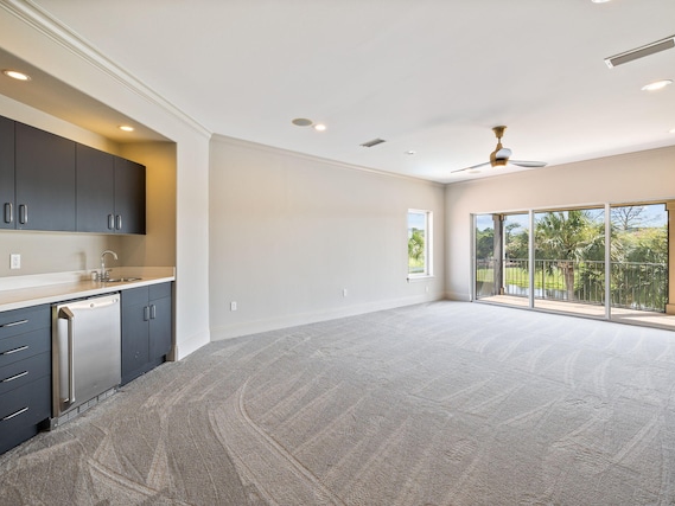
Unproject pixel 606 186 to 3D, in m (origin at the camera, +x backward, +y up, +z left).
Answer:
(-5.83, 1.14, -4.62)

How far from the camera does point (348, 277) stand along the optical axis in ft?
20.4

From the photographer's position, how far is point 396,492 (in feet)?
5.97

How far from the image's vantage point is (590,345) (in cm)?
449

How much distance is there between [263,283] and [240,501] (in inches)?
138

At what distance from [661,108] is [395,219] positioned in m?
4.22

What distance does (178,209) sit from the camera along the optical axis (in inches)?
153

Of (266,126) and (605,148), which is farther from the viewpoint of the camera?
(605,148)

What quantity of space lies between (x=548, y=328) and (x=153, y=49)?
20.1ft

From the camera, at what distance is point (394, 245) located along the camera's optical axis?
7.08 meters

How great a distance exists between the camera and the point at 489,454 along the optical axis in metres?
2.15

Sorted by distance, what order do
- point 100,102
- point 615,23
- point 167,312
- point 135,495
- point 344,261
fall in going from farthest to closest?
point 344,261
point 167,312
point 100,102
point 615,23
point 135,495

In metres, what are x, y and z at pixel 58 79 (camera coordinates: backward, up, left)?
(-2.44, 1.25, 2.01)

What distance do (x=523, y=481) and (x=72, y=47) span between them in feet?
13.6

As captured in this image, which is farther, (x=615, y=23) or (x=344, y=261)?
(x=344, y=261)

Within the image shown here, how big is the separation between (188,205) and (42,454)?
266 cm

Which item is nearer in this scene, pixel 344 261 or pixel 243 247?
pixel 243 247

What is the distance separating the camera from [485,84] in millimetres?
3171

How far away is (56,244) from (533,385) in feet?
15.4

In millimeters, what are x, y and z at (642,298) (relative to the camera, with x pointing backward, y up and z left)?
(-6290, -833, -5643)

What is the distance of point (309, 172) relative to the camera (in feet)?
18.7

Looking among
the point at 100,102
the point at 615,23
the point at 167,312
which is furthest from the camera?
the point at 167,312

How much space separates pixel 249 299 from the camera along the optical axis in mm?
4958
